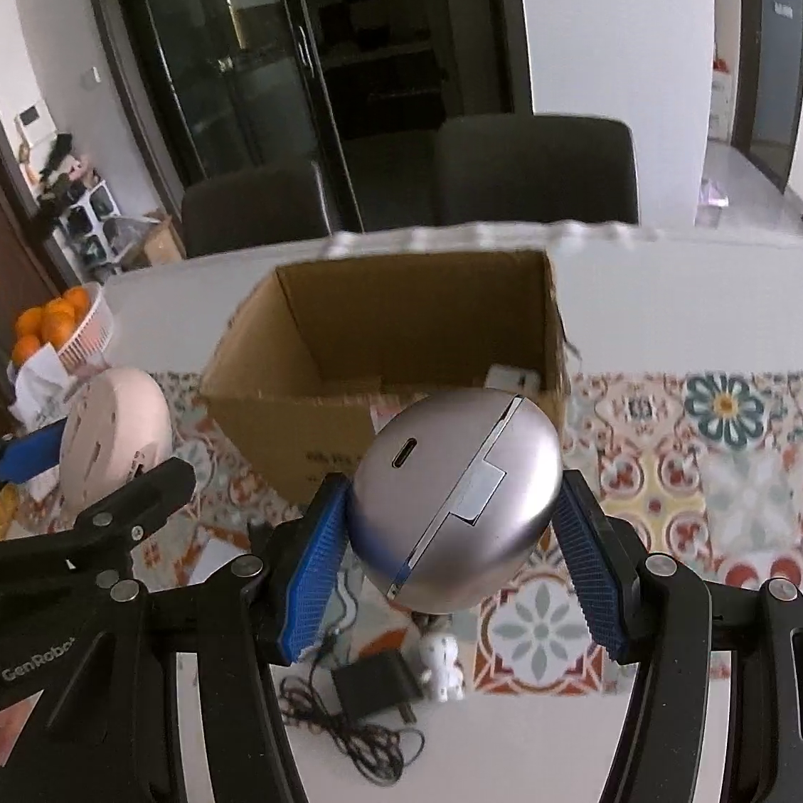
<question>Is the round gadget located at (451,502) under 10 cm across? (yes/no)</question>
<answer>yes</answer>
<question>Could you check if the box located at (329,345) is to the left or right of the round gadget in this image?</question>
<answer>left</answer>
<question>For the round gadget to reach the small white figurine, which depth direction relative to the camera is needed: farther or closer?</question>
<answer>farther</answer>
<question>would the round gadget travel farther from the camera or closer to it on its way to the box located at (329,345)?</question>
<answer>farther</answer>
<question>Up or down in the image: which way must the box located at (329,345) move to reach the round gadget?</question>
<answer>down</answer>
<question>To reach the small white figurine, which vertical direction in the picture must the box located at (329,345) travel?</question>
<answer>down</answer>
